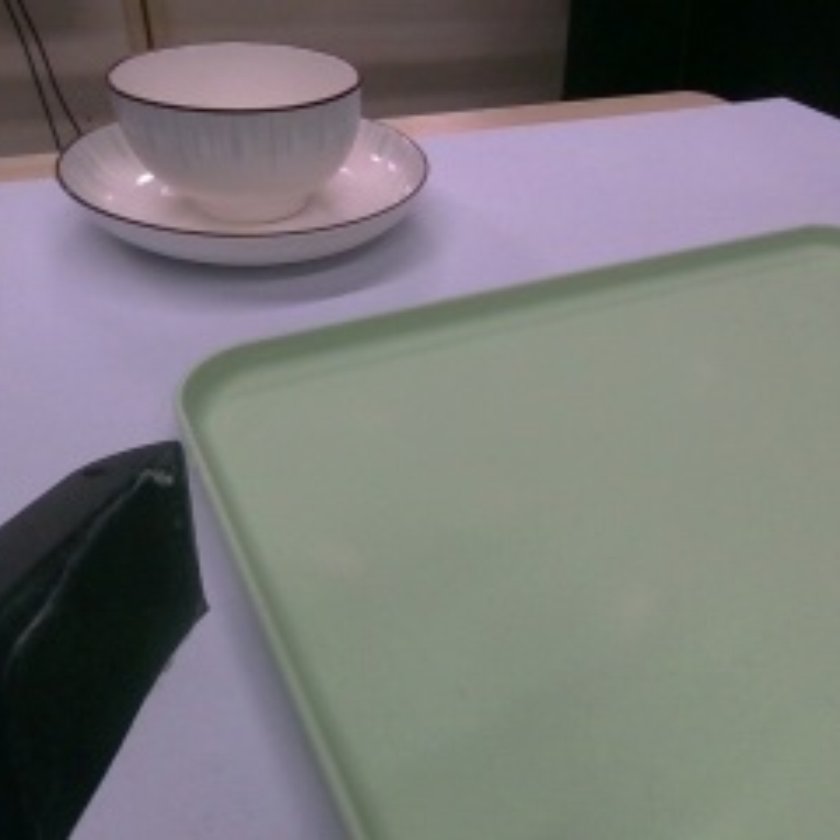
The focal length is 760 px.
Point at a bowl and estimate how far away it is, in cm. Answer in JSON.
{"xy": [239, 113], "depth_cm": 31.8}
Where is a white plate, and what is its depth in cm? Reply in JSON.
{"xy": [194, 236], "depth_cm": 32.4}
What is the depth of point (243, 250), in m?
0.33
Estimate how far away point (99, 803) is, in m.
0.17
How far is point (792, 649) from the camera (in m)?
0.22
